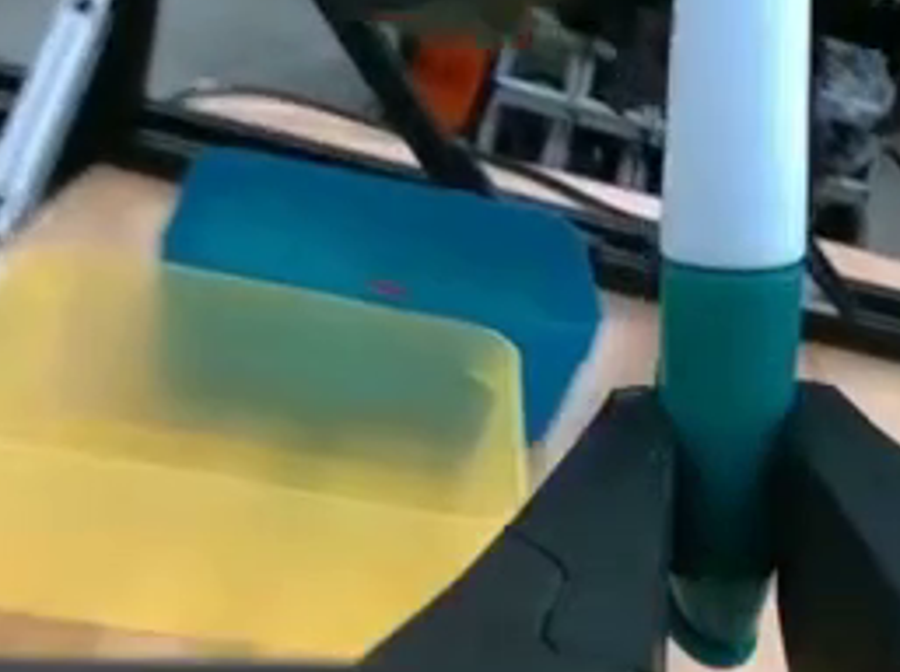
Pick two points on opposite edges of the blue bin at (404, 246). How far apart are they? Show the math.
Real span: about 20.0 cm
Edges: (199, 159), (586, 348)
Span in pixels = sqrt((586 - 199)^2 + (348 - 159)^2) = 431 px
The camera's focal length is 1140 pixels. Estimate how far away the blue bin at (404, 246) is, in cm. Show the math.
Distance from the camera = focal length * real span / span in pixels = 1140 * 20.0 / 431 = 52.9 cm
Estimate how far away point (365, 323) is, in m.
0.43
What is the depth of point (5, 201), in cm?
54.6
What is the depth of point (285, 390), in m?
0.44
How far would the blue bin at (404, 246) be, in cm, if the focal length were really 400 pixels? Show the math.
Distance from the camera = focal length * real span / span in pixels = 400 * 20.0 / 431 = 18.6 cm
